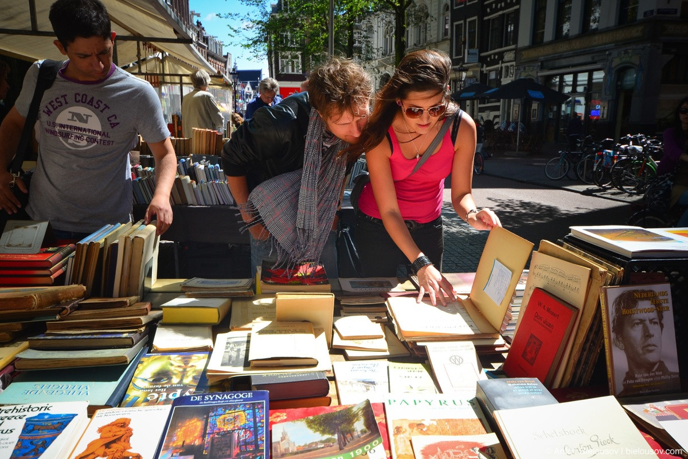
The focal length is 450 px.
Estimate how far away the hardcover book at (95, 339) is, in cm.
135.0
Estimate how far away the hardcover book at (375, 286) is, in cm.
191.0
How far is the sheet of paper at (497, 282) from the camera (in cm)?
154.8
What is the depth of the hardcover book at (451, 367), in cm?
135.5
